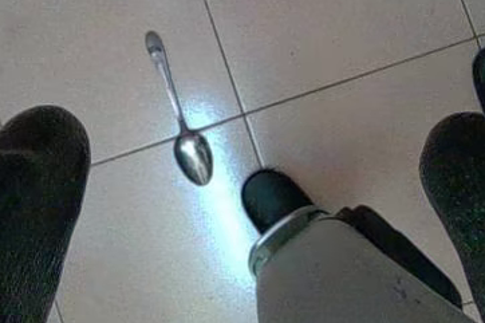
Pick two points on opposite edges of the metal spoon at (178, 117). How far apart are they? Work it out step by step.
Actual size: about 19.6 cm
Edges: (145, 35), (205, 185)
Apparent size = sqrt((205 - 145)^2 + (185 - 35)^2) = 162 px
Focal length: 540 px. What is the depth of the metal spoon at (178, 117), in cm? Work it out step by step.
Depth = focal length * actual size / apparent size = 540 * 19.6 / 162 = 65.3 cm
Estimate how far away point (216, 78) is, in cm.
65.1
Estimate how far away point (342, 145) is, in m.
0.638
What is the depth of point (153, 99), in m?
0.655
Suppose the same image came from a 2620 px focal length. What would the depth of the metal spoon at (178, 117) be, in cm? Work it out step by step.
Depth = focal length * actual size / apparent size = 2620 * 19.6 / 162 = 317.0 cm
